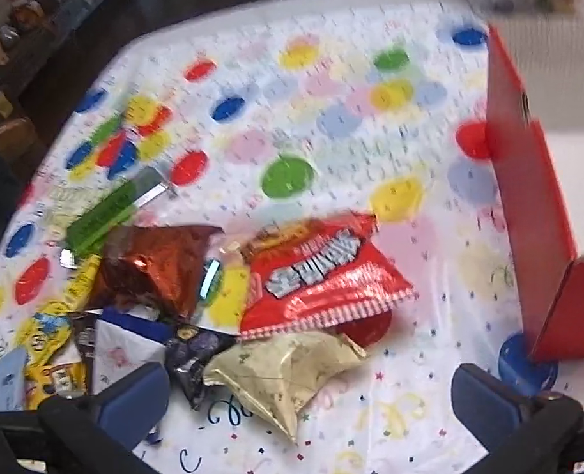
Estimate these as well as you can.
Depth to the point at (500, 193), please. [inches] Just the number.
13.3
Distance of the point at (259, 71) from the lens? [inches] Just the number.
20.9
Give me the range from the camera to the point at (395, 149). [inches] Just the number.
15.5
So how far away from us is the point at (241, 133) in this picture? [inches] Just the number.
18.2
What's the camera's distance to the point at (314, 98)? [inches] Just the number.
18.4
